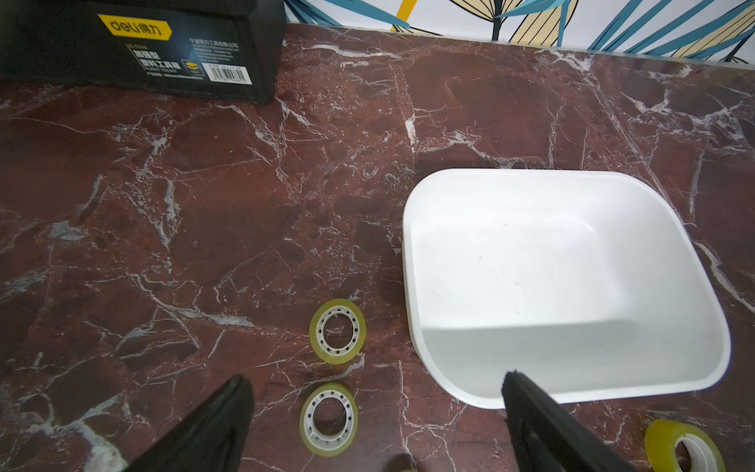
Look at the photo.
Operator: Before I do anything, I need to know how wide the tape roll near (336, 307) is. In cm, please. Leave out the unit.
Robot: 4.5
